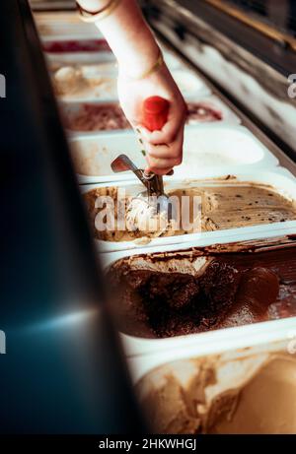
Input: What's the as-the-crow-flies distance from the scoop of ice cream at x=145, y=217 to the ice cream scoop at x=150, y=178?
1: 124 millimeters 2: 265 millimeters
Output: 1: 124 millimeters
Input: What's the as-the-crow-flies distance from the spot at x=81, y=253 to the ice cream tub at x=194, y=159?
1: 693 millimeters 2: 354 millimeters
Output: 1: 693 millimeters
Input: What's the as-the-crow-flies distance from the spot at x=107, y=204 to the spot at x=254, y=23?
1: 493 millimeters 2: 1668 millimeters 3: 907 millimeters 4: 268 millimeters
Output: 1: 493 millimeters
